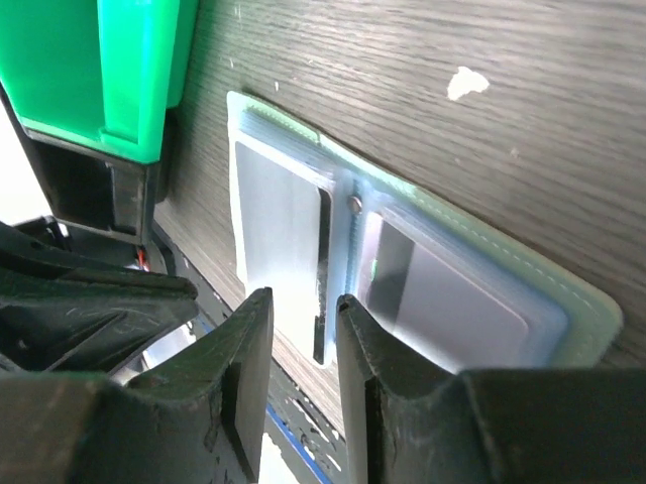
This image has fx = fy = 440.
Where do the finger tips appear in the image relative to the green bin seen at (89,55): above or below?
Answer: In the image, the finger tips are below the green bin seen at (89,55).
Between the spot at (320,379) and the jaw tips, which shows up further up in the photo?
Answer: In the photo, the jaw tips appear further up.
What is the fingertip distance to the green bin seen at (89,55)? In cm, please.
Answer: That's about 18.7 cm.
